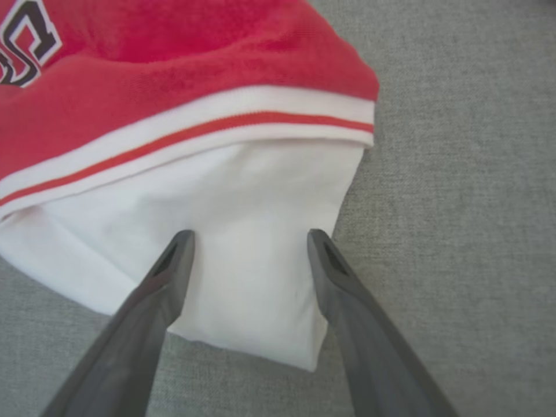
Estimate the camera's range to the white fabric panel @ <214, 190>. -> About 3.7 in.
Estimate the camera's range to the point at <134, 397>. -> About 2.3 in.
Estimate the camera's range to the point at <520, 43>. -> About 4.7 in.
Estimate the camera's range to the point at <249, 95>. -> About 3.3 in.
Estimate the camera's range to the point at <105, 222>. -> About 3.8 in.
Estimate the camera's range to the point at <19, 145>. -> About 4.0 in.
